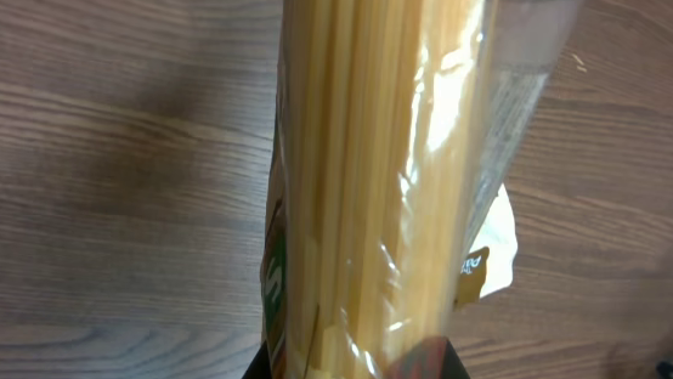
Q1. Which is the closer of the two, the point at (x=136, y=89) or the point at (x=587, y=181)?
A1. Should be the point at (x=136, y=89).

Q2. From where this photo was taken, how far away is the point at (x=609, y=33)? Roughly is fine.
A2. It's about 437 mm away.

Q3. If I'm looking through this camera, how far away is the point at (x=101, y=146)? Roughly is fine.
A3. Around 289 mm.

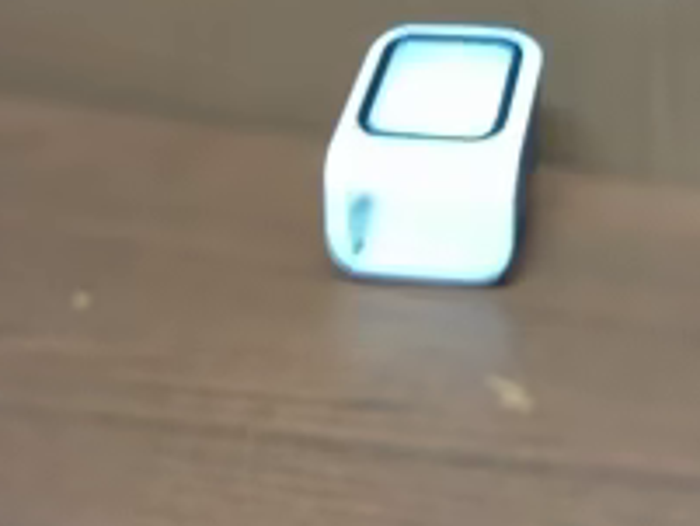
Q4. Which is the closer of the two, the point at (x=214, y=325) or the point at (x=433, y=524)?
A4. Should be the point at (x=433, y=524).

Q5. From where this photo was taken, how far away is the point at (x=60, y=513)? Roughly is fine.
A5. It's about 409 mm away.

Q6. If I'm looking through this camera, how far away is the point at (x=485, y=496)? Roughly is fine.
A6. Around 391 mm.

